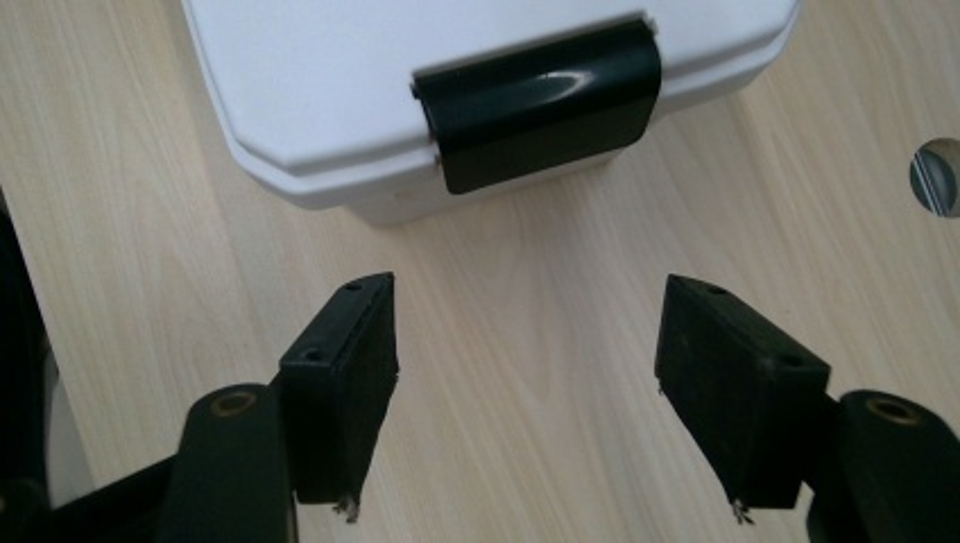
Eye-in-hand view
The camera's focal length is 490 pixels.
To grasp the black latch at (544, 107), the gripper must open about 4 cm.
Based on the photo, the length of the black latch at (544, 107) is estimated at 7 cm.
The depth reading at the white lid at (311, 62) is 13 cm.
